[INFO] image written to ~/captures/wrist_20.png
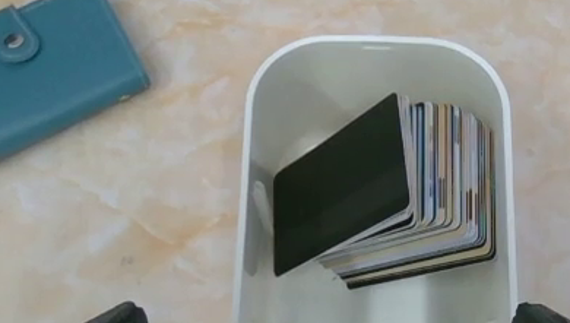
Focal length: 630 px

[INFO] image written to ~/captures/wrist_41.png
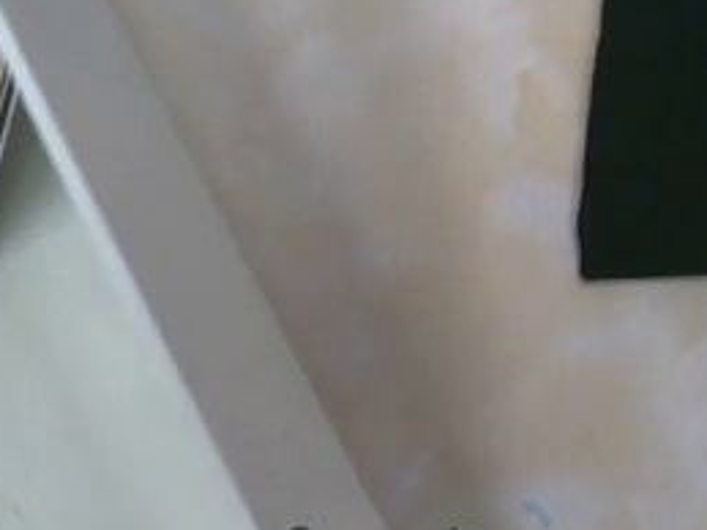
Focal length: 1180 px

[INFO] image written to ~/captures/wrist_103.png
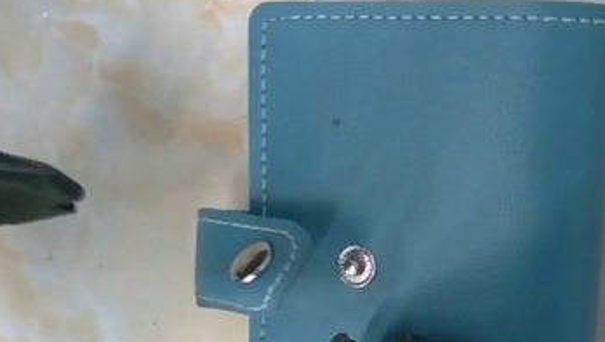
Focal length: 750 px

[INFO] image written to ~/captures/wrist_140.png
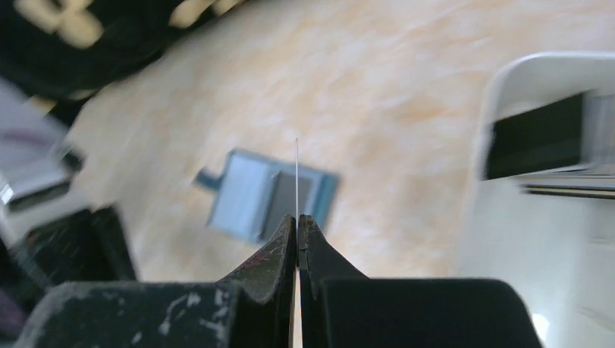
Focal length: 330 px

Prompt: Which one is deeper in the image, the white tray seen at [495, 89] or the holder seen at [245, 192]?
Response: the holder

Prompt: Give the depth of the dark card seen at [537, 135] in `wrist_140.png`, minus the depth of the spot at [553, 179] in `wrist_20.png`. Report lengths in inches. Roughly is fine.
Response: -3 inches

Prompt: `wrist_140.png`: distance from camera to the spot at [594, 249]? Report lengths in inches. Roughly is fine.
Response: approximately 10 inches

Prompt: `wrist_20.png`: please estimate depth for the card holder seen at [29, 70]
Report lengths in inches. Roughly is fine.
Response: approximately 13 inches

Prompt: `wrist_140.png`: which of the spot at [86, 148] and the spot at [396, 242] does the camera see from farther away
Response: the spot at [86, 148]

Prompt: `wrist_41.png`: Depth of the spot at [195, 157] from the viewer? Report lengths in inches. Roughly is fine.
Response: approximately 10 inches

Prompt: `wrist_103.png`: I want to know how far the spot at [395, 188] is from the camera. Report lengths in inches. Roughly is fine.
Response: approximately 6 inches

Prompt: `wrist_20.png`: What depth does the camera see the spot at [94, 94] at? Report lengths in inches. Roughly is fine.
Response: approximately 13 inches

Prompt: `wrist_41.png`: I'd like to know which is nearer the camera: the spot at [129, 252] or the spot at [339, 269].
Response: the spot at [129, 252]

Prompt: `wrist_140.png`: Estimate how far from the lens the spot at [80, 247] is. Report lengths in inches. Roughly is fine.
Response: approximately 11 inches

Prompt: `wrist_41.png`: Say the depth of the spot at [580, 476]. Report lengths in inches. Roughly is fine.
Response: approximately 9 inches

